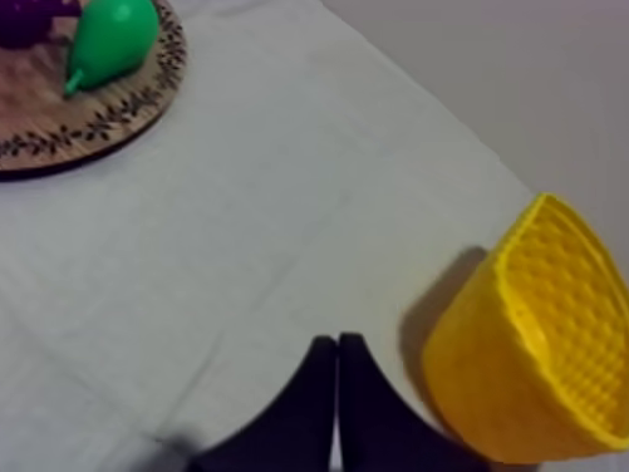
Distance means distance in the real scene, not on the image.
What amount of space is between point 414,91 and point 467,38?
0.097 m

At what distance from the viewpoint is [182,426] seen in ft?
0.766

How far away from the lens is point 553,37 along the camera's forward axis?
0.506 m

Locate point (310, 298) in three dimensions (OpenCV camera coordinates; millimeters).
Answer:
(-3, 42, 326)

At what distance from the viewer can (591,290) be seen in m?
0.410

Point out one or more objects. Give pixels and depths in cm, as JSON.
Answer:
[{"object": "pear", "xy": [109, 39], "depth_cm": 29.6}, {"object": "basket", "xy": [548, 334], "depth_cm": 44.1}]

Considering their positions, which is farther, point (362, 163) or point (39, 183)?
point (362, 163)

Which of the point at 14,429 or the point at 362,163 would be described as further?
the point at 362,163

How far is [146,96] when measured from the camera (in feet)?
1.091

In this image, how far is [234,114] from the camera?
385 mm

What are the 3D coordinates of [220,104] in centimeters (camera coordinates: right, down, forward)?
(-7.8, -10.6, 38.3)

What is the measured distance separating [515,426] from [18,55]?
0.434 m

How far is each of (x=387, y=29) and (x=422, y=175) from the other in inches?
8.87

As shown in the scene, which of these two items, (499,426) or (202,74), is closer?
(499,426)

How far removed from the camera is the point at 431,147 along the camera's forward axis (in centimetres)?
53.1

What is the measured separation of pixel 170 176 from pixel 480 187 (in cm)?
36.6

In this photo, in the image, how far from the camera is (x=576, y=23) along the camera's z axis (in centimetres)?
48.4

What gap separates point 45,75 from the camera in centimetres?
30.1
